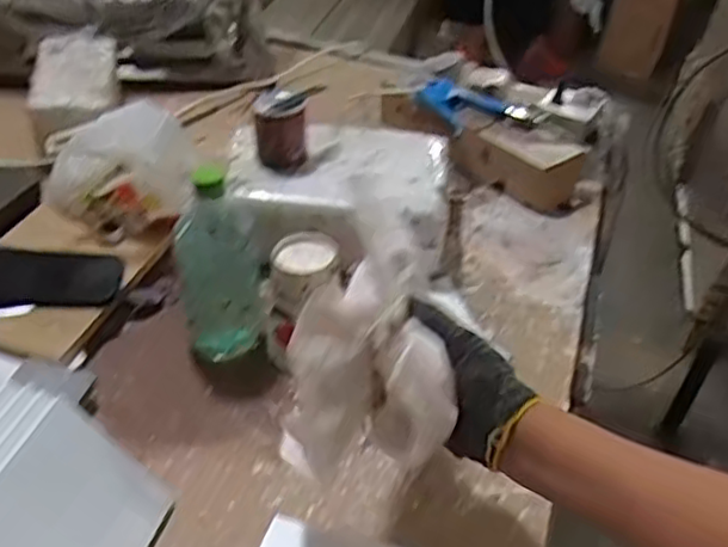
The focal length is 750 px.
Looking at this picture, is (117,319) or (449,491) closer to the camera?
(449,491)

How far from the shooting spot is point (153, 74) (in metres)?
1.28

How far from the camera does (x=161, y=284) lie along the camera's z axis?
33.74 inches

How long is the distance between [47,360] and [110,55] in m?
0.60

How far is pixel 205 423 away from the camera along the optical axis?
2.374 feet

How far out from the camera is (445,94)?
1.08 m

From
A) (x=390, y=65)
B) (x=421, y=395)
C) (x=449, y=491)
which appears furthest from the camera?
(x=390, y=65)

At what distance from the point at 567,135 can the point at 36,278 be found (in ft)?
2.27

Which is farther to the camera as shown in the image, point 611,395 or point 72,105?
point 611,395

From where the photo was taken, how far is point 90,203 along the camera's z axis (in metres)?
0.88

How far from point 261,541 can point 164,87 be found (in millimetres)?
874

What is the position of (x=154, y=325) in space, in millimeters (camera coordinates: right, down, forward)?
(-230, 57, 824)

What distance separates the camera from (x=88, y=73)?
1.14 m

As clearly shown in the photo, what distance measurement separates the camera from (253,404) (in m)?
0.74

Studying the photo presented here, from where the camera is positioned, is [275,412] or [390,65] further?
[390,65]

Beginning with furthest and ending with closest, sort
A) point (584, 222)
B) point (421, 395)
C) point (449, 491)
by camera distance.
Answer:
point (584, 222)
point (449, 491)
point (421, 395)

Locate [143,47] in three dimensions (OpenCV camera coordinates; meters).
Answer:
(-0.386, -0.397, 1.319)

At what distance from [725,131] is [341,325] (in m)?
1.10

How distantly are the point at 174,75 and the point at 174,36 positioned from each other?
0.217 feet

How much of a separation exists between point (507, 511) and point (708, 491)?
0.22m

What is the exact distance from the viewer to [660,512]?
1.553ft

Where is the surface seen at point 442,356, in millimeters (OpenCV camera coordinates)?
(57, 60, 544)

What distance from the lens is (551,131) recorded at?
1.01m
